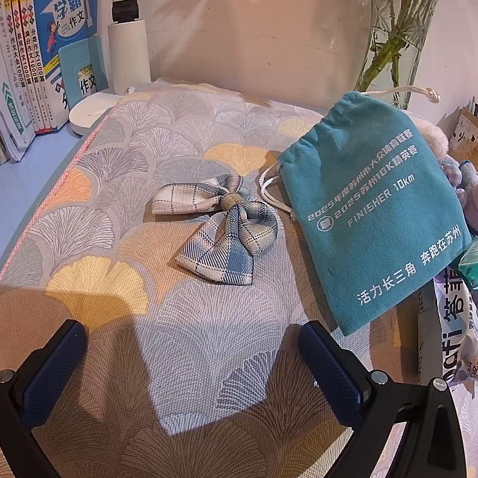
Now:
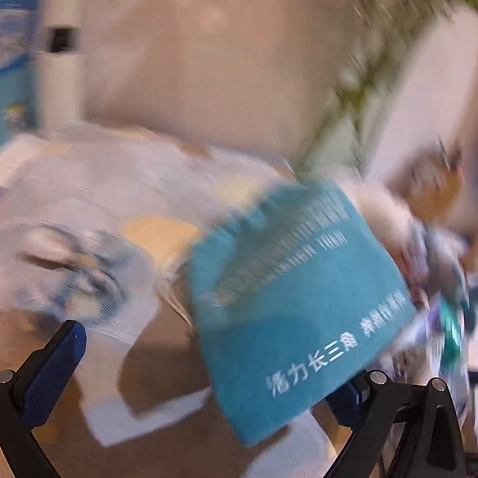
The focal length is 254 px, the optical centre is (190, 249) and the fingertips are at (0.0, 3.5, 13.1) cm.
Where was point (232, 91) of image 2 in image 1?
[281, 51]
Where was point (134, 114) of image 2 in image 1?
[195, 76]
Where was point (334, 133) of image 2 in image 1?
[376, 84]
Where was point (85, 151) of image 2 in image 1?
[161, 97]
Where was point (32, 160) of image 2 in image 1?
[115, 105]
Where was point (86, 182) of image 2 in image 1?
[168, 117]
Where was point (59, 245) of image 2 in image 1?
[152, 162]
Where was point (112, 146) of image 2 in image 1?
[185, 93]
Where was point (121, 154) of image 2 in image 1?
[193, 99]
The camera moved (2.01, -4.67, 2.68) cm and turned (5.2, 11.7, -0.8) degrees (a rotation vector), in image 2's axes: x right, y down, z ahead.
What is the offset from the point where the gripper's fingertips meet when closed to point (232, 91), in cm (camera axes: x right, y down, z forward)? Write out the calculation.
In image 1: (281, 51)
Lens distortion: too large to triangulate
Estimated depth: about 26.4 cm
Right of the camera: about 5.1 cm
Down from the camera: about -19.3 cm
Offset = (right, down, depth) - fingertips = (5.1, -19.3, 26.4) - (0.0, 3.5, 13.1) = (5.1, -22.8, 13.3) cm
Would the fingertips close on that exact spot? no
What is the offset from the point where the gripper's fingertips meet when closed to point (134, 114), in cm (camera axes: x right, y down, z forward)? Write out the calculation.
In image 1: (195, 76)
Lens distortion: too large to triangulate
Estimated depth: about 28.6 cm
Right of the camera: about -7.1 cm
Down from the camera: about -17.2 cm
Offset = (right, down, depth) - fingertips = (-7.1, -17.2, 28.6) - (0.0, 3.5, 13.1) = (-7.1, -20.7, 15.5) cm
Would the fingertips close on that exact spot? no
